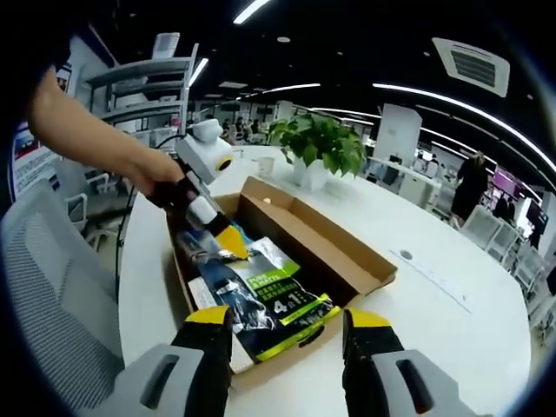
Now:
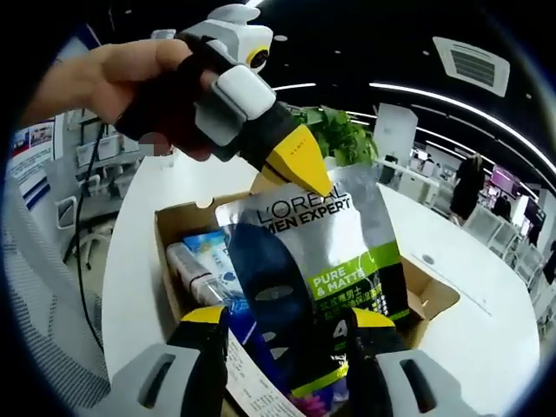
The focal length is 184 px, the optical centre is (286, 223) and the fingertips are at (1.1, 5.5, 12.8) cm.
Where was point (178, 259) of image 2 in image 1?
[183, 242]
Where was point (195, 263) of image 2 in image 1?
[195, 245]
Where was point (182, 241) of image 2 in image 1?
[187, 230]
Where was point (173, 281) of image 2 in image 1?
[178, 257]
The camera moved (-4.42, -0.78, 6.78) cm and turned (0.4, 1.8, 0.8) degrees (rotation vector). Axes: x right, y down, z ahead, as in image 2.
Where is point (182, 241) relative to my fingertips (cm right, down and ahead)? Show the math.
In image 1: (187, 230)
Lens distortion: too large to triangulate
Estimated depth: about 24.1 cm
Right of the camera: about -15.3 cm
Down from the camera: about 2.8 cm
From the fingertips = (right, down, depth) - fingertips = (-15.3, 2.8, 24.1) - (1.1, 5.5, 12.8) = (-16.4, -2.7, 11.3) cm
If I closed now, would that point be between the fingertips? no
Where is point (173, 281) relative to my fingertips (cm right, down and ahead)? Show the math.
In image 1: (178, 257)
Lens distortion: too large to triangulate
Estimated depth: about 17.7 cm
Right of the camera: about -13.1 cm
Down from the camera: about 6.7 cm
From the fingertips = (right, down, depth) - fingertips = (-13.1, 6.7, 17.7) - (1.1, 5.5, 12.8) = (-14.2, 1.2, 4.9) cm
If I closed now, would that point be between the fingertips? no
